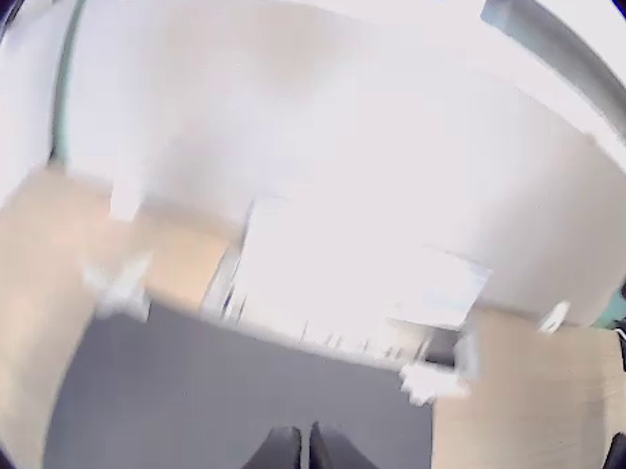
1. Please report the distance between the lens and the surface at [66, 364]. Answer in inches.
About 11.3 in.
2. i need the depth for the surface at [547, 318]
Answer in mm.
Roughly 490 mm.
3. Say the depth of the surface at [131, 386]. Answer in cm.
About 30.6 cm from the camera.
